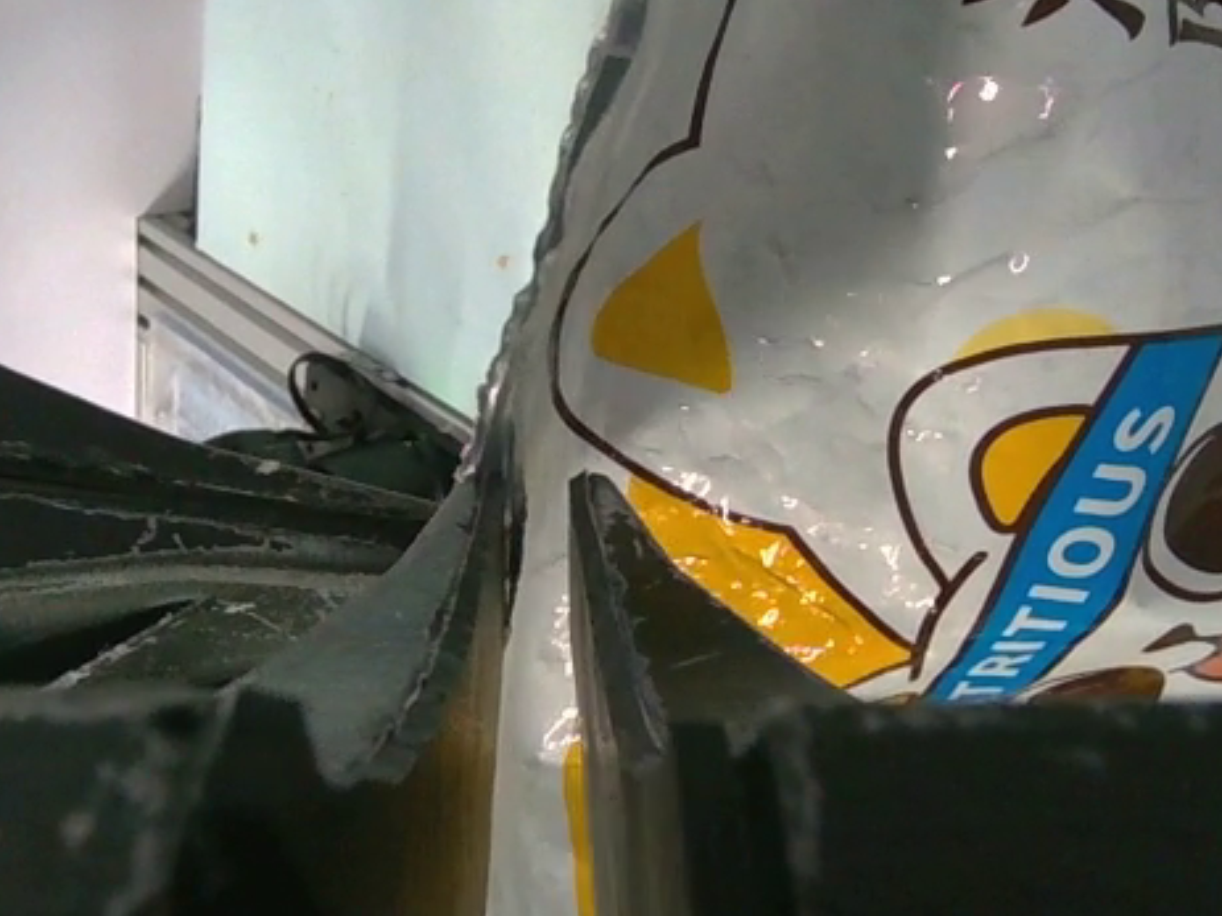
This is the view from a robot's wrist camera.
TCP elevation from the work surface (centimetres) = 25.9
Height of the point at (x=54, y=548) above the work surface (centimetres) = 31.3
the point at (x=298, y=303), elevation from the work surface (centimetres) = 0.0
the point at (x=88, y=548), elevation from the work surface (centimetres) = 31.0
